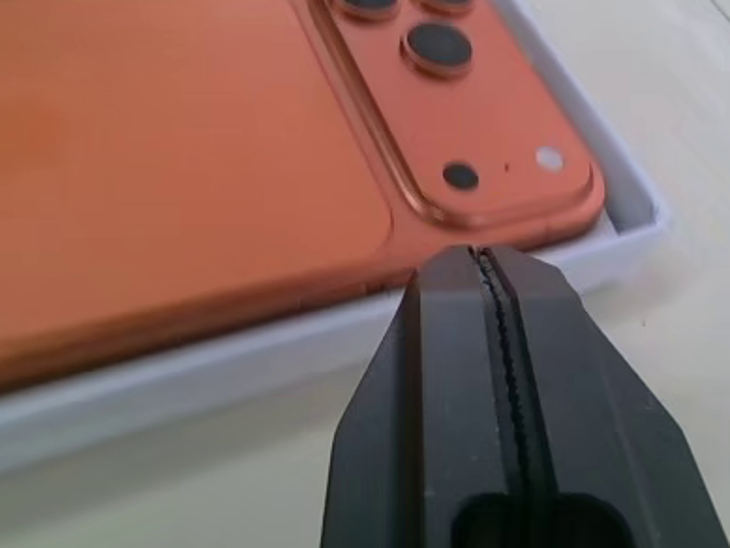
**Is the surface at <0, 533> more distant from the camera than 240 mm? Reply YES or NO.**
NO

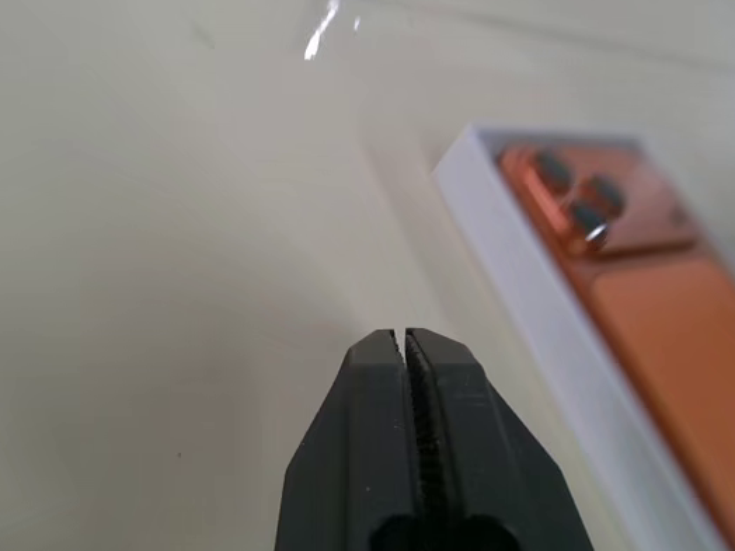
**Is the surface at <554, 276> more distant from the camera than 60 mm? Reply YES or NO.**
YES

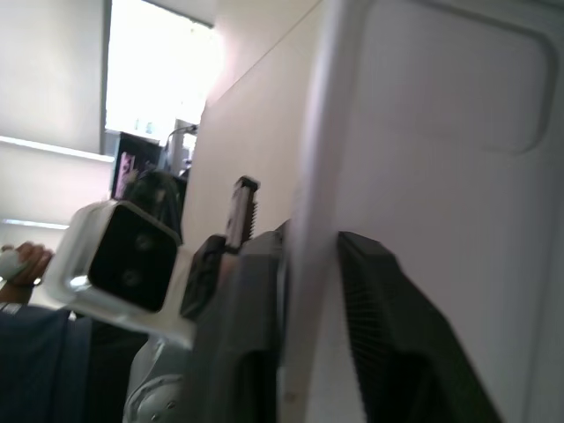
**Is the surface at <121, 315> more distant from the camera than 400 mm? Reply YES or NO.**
NO

